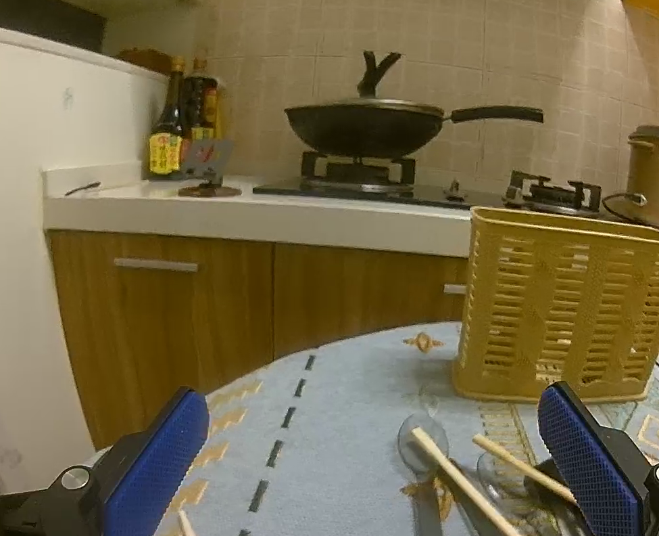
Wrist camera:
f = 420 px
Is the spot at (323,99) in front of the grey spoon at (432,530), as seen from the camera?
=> no
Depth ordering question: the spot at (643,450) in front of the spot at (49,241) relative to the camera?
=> yes
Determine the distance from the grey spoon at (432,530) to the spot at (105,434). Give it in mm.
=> 715
